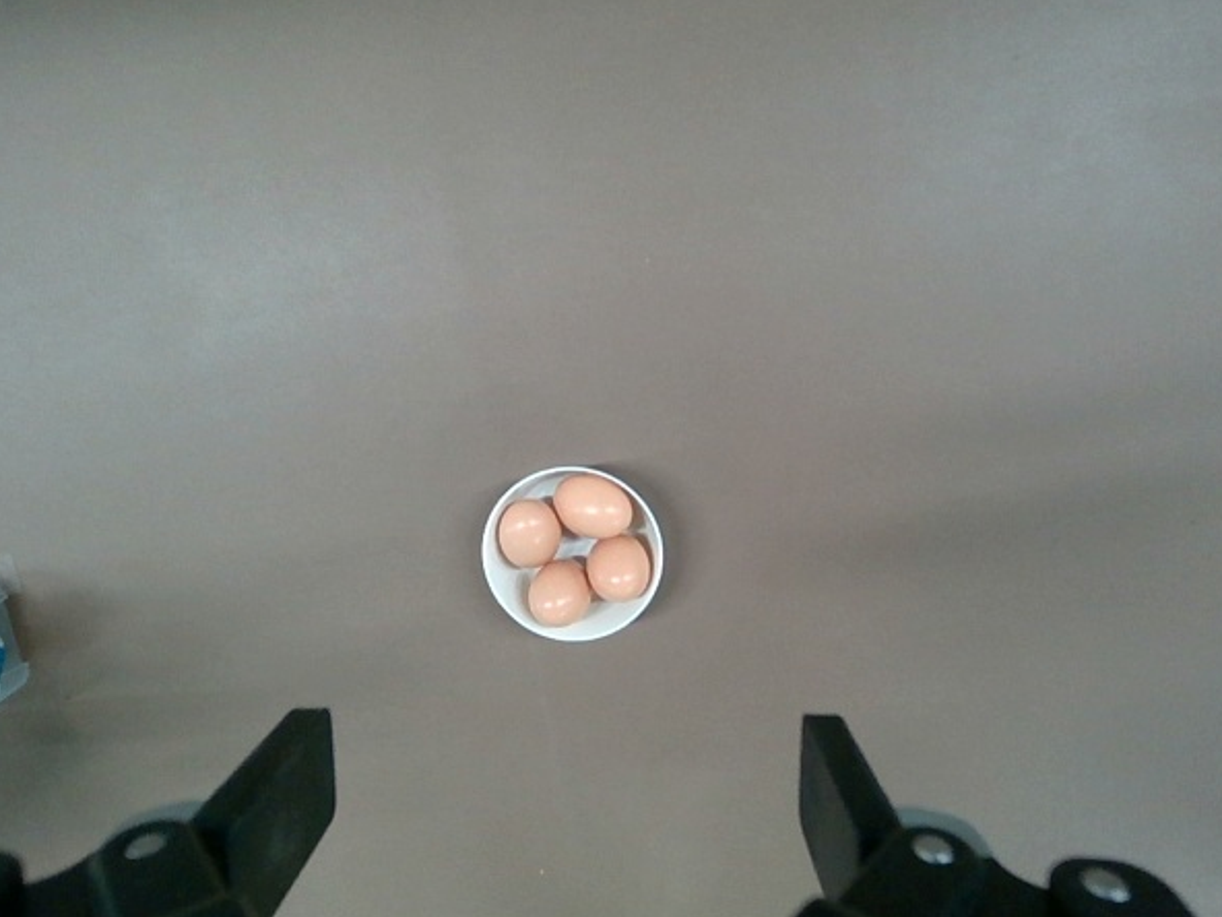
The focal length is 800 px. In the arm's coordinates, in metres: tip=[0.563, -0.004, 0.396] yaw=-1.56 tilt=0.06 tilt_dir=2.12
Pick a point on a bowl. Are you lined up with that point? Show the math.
Bowl: at (508, 581)
Spot straight below the gripper: (632, 444)
Gap right in the image ≈ -0.084 m
Gap up in the image ≈ -0.090 m
Image right, in the arm's axes = (cos(yaw), sin(yaw)) = (cos(-1.56), sin(-1.56)) = (0.011, -1.000)
Image up, in the arm's axes = (-sin(yaw), cos(yaw)) = (1.000, 0.011)
Move = gap right × image right + gap up × image up = -0.084 × (0.011, -1.000) + (-0.090) × (1.000, 0.011) = (-0.091, 0.083) m
Target = tip + move = (0.563, -0.004) + (-0.091, 0.083) = (0.472, 0.079) m
Length of the move = √((-0.091)² + 0.083²) = 0.123 m
Lined up (within 0.02 m)? 0.123 ≥ 0.02, so no
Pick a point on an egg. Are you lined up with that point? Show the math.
Egg: at (527, 529)
Spot straight below the gripper: (632, 444)
Gap right in the image ≈ -0.068 m
Gap up in the image ≈ -0.049 m
Image right, in the arm's axes = (cos(yaw), sin(yaw)) = (cos(-1.56), sin(-1.56)) = (0.011, -1.000)
Image up, in the arm's axes = (-sin(yaw), cos(yaw)) = (1.000, 0.011)
Move = gap right × image right + gap up × image up = -0.068 × (0.011, -1.000) + (-0.049) × (1.000, 0.011) = (-0.050, 0.067) m
Target = tip + move = (0.563, -0.004) + (-0.050, 0.067) = (0.513, 0.063) m
Length of the move = √((-0.050)² + 0.067²) = 0.084 m
Lined up (within 0.02 m)? 0.084 ≥ 0.02, so no
